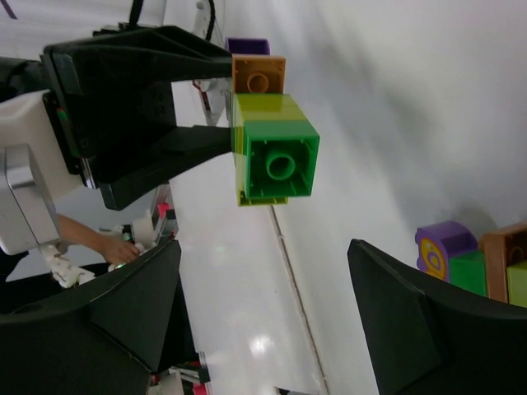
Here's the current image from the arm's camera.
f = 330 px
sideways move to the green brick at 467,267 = Right by 10.7 cm
